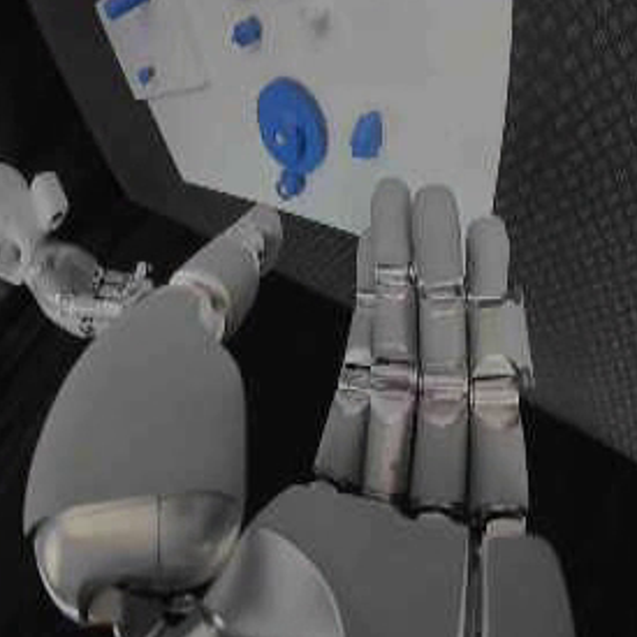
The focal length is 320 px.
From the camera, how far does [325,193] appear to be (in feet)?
0.814

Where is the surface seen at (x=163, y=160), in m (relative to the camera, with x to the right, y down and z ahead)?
(-0.226, -0.186, 0.403)

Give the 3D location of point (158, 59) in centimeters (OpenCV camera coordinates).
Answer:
(-14.8, -19.6, 23.2)

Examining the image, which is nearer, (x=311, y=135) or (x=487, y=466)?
(x=487, y=466)

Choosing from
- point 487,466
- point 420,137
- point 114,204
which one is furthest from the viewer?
point 114,204

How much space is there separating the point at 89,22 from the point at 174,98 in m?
0.199

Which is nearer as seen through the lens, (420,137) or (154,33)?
(420,137)

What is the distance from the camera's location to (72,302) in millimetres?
254

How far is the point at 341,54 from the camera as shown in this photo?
15.9 cm

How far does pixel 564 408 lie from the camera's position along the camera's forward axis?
0.221 metres

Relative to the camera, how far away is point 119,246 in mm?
1112

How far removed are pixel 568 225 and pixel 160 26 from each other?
32.4 cm

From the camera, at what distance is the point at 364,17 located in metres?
0.137

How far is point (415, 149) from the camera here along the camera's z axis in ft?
0.575

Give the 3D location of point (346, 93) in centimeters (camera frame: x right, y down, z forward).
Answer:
(1.8, -11.2, 17.6)

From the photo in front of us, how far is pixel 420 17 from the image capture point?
123 mm

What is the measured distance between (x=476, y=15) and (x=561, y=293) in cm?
14.3

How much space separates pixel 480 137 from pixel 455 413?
12.6cm

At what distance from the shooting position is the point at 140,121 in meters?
0.368

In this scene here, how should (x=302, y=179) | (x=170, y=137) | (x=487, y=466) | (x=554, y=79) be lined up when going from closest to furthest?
(x=487, y=466)
(x=554, y=79)
(x=302, y=179)
(x=170, y=137)

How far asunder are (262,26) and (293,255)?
0.676ft

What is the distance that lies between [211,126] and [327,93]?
0.151m

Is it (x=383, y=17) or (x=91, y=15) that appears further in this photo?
(x=91, y=15)
